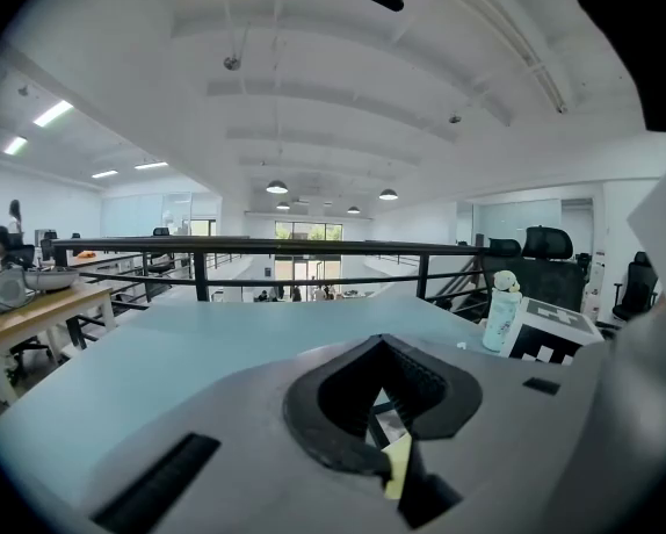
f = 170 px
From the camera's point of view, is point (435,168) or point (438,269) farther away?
point (435,168)
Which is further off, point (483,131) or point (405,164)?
point (405,164)
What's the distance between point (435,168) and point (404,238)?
2.52 m
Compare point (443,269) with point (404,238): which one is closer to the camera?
point (443,269)
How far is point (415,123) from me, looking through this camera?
2.99 m
